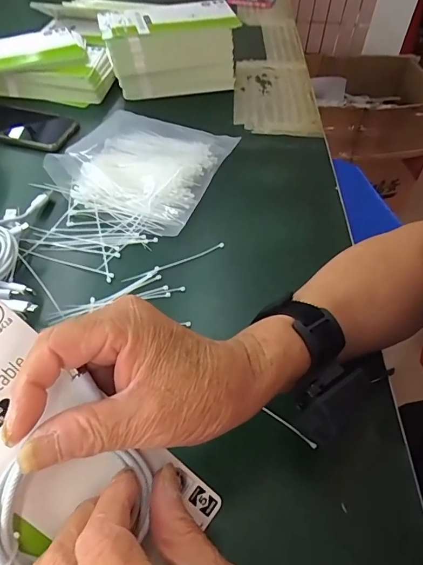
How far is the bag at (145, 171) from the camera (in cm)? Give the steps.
Edges: (47, 155), (193, 211)
Actual size ≈ 20.5 cm
Size in the image = √((193 − 47)² + (211 − 155)²) = 156 px
Focal length ≈ 410 px
Distance = focal length × actual size ÷ size in the image = 410 × 20.5 ÷ 156 = 53.9 cm
